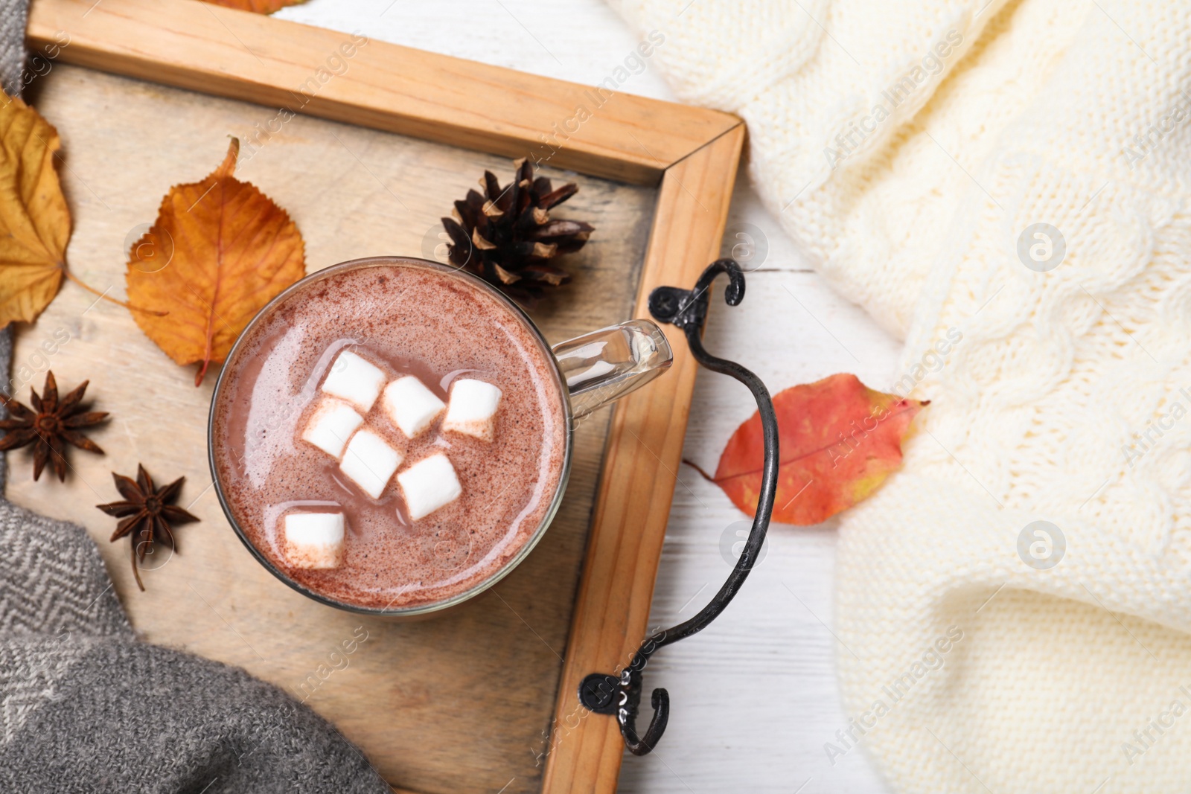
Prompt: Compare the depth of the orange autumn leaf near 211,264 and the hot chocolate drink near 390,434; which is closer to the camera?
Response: hot chocolate drink

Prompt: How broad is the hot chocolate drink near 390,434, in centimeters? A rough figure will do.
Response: 9

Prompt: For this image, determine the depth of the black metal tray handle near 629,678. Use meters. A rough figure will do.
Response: 0.29

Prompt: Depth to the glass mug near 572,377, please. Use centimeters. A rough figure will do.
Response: 30

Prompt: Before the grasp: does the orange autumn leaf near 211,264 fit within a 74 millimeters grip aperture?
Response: Yep

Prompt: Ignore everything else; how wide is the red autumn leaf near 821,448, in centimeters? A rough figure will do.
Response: 4

